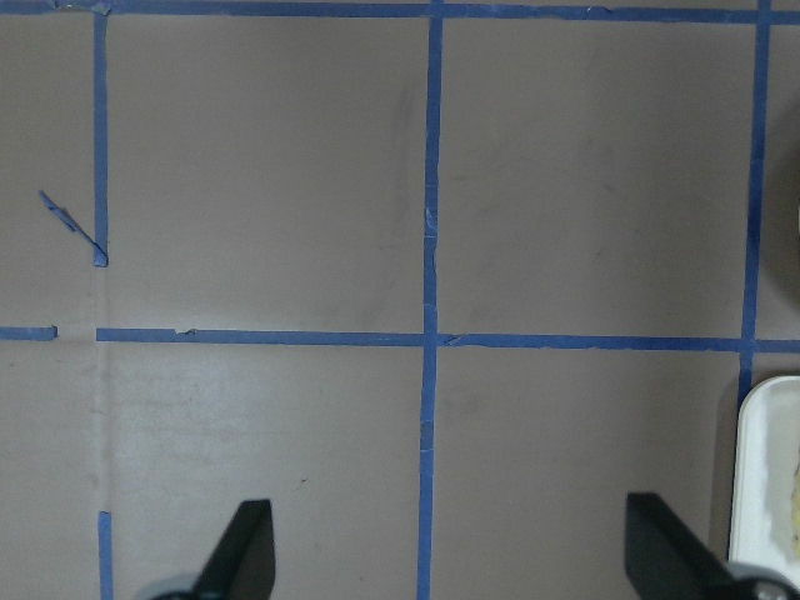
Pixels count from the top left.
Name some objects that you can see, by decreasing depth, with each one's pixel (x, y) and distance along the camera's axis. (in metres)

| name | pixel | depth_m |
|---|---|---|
| blue tape | [104, 519] | 0.446 |
| white tray | [768, 453] | 0.438 |
| blue tape | [6, 333] | 0.435 |
| blue tape | [445, 340] | 0.435 |
| blue tape | [104, 334] | 0.435 |
| blue tape | [61, 214] | 0.427 |
| blue tape | [435, 25] | 0.418 |
| blue tape | [763, 28] | 0.417 |

